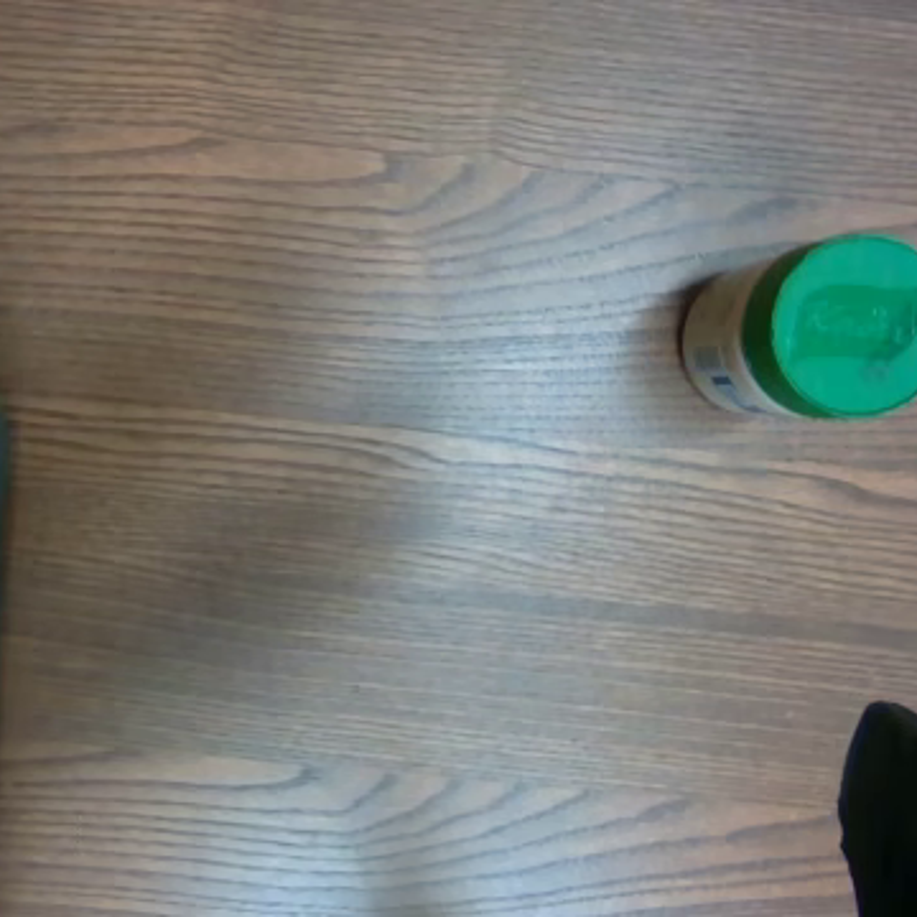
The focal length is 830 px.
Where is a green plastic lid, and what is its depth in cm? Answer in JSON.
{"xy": [849, 314], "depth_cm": 29.3}
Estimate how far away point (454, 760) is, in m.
0.393
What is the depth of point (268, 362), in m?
0.378
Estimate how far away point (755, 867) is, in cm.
39.7
